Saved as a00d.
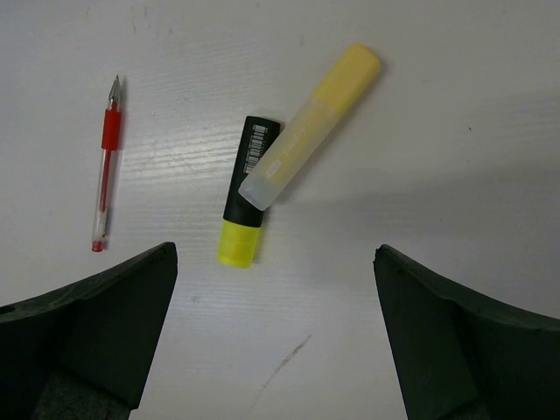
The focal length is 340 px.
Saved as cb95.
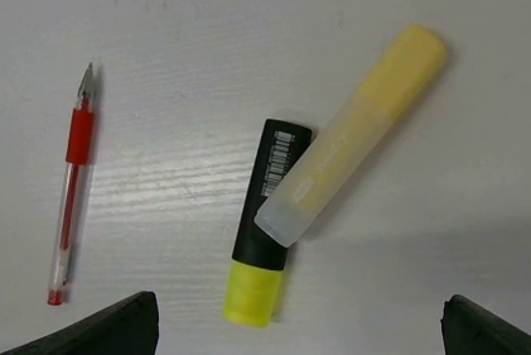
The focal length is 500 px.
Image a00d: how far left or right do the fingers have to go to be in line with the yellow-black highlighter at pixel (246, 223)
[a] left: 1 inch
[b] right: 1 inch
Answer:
a
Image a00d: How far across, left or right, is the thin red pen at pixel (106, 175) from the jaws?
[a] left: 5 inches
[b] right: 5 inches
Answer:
a
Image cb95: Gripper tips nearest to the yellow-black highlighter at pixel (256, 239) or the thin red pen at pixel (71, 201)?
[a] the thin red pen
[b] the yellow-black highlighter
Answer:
b
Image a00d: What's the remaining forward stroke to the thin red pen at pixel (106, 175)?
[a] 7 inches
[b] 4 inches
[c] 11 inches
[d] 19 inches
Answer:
b
